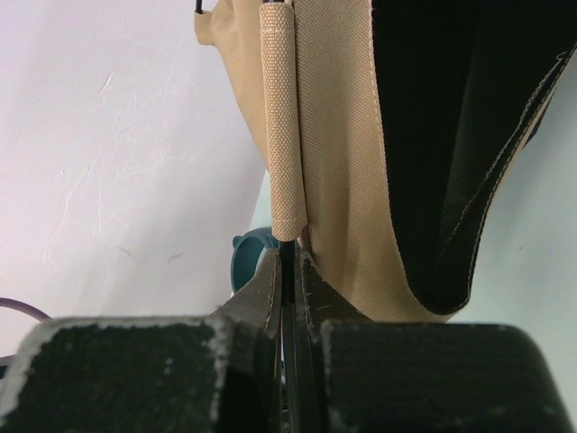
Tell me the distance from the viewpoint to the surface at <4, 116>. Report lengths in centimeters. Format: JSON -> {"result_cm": 54.2}
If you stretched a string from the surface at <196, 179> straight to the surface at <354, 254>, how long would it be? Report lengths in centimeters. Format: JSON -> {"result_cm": 62.7}
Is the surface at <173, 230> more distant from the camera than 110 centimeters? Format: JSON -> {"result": false}
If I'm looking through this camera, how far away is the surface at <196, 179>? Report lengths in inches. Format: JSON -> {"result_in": 28.9}
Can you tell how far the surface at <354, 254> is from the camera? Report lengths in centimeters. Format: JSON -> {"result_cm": 15.9}
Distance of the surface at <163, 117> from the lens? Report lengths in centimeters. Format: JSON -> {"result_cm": 68.3}
